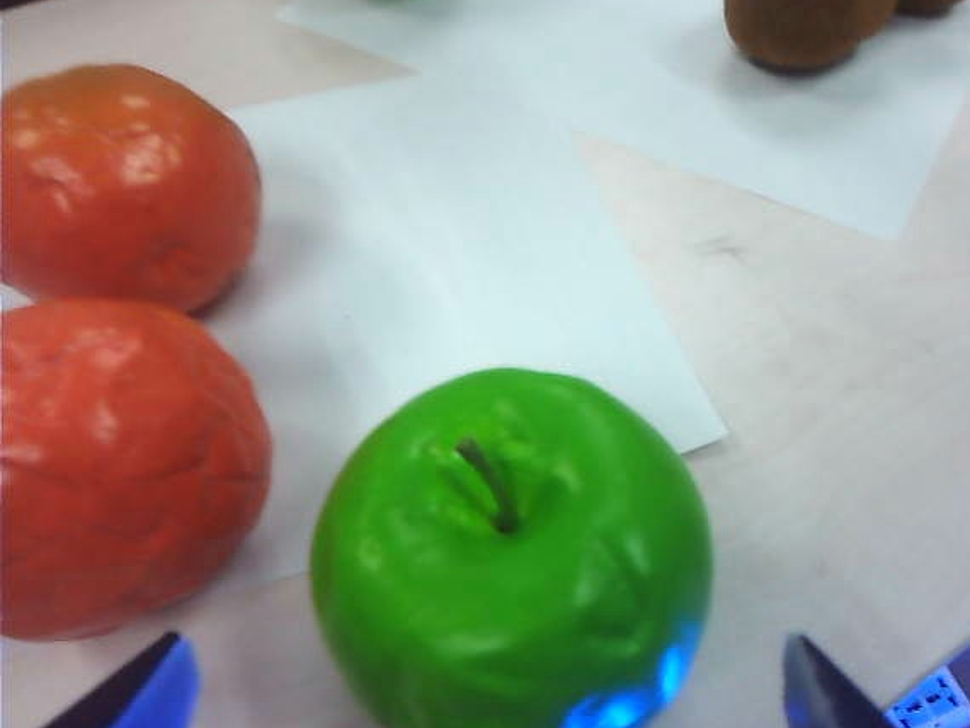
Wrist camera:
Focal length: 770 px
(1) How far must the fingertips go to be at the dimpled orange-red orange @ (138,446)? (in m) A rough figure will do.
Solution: About 0.10 meters straight-line.
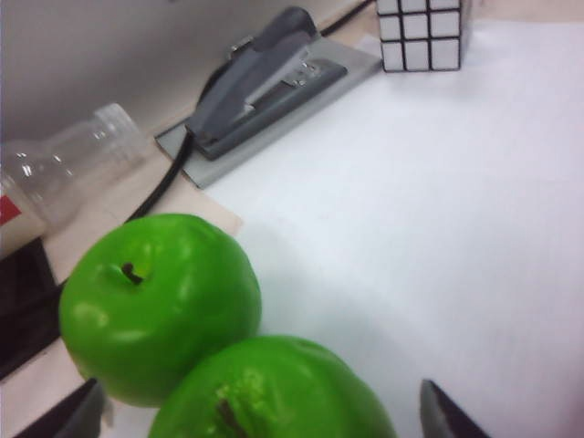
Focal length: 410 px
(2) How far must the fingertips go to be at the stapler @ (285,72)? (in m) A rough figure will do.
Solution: About 0.26 meters straight-line.
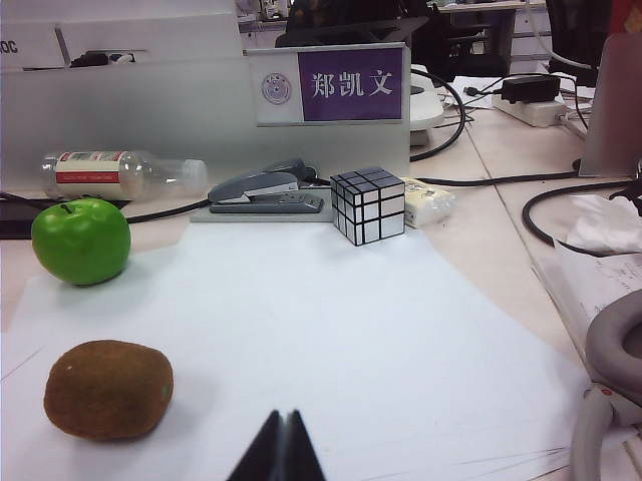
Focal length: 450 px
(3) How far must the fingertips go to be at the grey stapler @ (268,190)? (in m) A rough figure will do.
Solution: About 0.45 meters straight-line.
